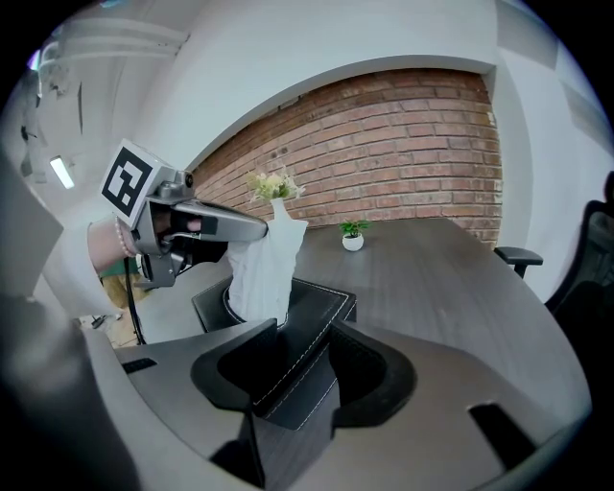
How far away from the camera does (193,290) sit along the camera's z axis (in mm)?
434

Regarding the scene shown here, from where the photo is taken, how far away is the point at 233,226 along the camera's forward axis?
0.145 meters

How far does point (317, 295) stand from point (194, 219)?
15.1 cm

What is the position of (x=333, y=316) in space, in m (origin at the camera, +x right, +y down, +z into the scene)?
(0.027, 0.063, 0.126)

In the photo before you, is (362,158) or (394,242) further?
(362,158)

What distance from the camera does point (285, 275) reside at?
0.152 meters

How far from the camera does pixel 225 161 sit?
33.24 inches

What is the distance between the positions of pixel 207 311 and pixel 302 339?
115mm

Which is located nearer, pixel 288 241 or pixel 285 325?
pixel 285 325

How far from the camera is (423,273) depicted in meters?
0.255

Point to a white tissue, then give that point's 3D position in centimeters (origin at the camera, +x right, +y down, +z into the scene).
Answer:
(264, 269), at (-4.6, 2.4, 15.9)

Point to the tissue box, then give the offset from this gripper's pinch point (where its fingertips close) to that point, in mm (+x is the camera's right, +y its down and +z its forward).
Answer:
(313, 316), offset (15, 7, 15)

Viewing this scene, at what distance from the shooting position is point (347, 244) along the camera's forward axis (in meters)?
0.422

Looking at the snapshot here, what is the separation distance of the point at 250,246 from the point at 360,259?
303mm

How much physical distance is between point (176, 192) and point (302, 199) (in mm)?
681

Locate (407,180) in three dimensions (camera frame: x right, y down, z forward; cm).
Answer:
(44.9, -30.0, 51.9)

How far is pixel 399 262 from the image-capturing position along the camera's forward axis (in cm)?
31.8

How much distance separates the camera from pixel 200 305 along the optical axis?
14.6 cm

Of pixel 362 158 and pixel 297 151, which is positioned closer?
pixel 362 158
